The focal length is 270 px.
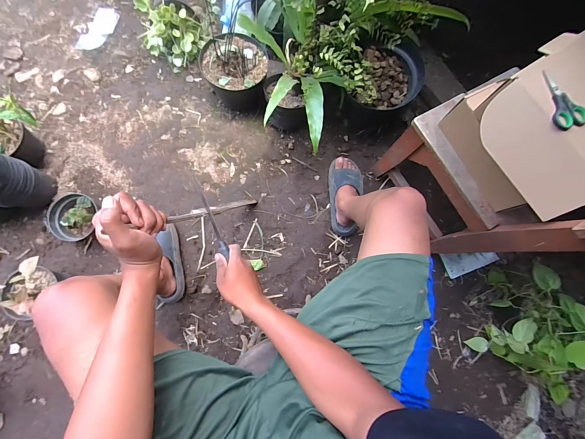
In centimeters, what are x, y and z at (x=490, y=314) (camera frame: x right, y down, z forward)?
(72.6, 34.5, 97.1)

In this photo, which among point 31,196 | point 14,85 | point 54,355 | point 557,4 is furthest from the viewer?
point 14,85

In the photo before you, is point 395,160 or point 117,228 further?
point 395,160

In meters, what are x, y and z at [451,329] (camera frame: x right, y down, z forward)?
(0.575, 0.397, 0.959)

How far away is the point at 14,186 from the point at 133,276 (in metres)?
0.744

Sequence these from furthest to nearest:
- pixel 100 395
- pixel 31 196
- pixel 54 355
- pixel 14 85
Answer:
pixel 14 85 > pixel 31 196 > pixel 54 355 > pixel 100 395

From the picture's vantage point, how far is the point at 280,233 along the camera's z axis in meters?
0.973

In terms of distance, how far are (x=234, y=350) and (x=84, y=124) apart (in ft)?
3.186

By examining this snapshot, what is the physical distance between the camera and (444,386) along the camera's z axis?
0.918m

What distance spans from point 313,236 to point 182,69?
81.5 centimetres

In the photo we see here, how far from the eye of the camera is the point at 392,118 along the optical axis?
1.061 meters

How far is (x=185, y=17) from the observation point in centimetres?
98.4

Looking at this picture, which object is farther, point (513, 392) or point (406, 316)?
point (513, 392)

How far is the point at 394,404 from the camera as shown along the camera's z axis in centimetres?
33.7

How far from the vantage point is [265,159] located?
40.31 inches

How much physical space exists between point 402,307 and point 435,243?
0.571 meters

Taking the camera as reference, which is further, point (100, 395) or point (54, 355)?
point (54, 355)

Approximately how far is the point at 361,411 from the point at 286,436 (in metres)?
0.112

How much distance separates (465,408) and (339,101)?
44.85 inches

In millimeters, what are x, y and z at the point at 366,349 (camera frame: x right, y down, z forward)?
(114, 197, 407)

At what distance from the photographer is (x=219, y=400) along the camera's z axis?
42.6cm

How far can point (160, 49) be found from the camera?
1.090m

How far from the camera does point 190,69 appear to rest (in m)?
1.058
